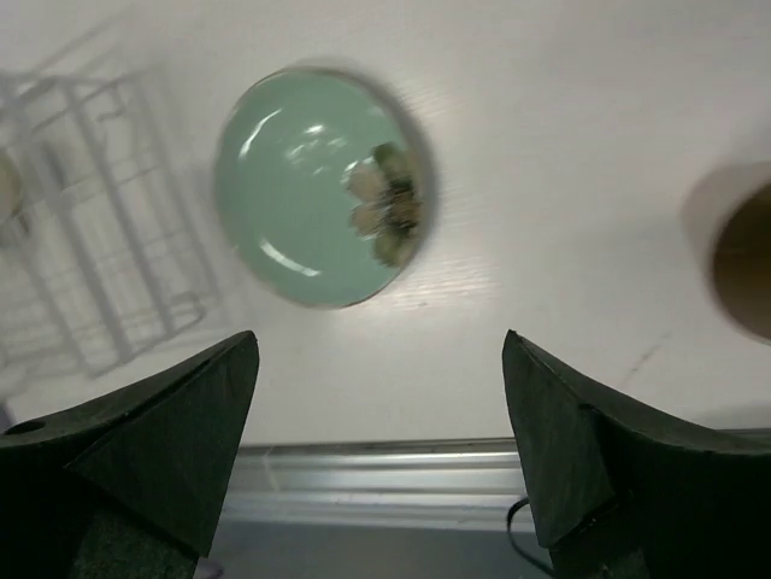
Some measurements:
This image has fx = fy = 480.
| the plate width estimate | 19.9 cm. |
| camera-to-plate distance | 41.0 cm. |
